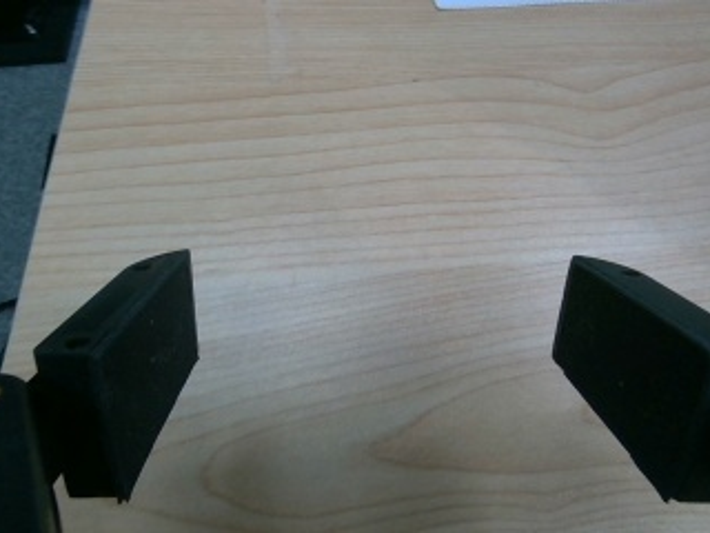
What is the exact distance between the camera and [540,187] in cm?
16.7

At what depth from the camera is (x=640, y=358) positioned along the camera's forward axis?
81 millimetres

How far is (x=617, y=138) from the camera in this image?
0.588 ft

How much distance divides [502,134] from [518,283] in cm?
6.1

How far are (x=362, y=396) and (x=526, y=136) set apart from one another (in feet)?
0.371

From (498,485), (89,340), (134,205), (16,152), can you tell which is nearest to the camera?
(89,340)

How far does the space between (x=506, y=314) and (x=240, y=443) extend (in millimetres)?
83

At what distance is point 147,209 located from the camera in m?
0.155

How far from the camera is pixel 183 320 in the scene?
0.091 m

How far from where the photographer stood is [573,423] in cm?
12.8

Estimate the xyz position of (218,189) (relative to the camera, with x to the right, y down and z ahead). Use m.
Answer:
(-0.046, -0.026, 0.160)

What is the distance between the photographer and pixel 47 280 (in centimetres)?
14.1

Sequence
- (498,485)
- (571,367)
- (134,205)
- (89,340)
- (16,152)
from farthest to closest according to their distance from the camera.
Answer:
(16,152) → (134,205) → (498,485) → (571,367) → (89,340)

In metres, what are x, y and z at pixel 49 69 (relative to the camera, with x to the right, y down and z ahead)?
(-0.669, -0.431, 1.011)

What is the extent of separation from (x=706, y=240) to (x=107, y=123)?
210 mm

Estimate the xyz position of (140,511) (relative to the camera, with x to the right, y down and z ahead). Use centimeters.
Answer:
(-5.2, 5.9, 11.2)

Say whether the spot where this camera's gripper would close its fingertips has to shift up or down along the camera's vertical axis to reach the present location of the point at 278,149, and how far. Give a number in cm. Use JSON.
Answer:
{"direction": "up", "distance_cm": 4.8}

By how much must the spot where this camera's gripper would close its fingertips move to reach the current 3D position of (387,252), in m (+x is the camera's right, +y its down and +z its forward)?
(0.005, -0.011, 0.039)

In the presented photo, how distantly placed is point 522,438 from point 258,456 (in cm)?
6.8

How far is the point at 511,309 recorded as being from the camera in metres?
0.143

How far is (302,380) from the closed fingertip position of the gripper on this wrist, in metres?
0.036

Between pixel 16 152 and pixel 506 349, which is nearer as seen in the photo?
pixel 506 349

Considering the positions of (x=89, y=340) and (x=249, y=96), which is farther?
(x=249, y=96)

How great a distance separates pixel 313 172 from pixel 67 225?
83mm

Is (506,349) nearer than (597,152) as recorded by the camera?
Yes

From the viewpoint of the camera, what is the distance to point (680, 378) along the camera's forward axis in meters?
0.073

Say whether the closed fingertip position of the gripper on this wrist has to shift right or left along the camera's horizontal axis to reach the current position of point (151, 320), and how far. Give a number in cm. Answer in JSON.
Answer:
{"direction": "left", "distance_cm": 3.9}
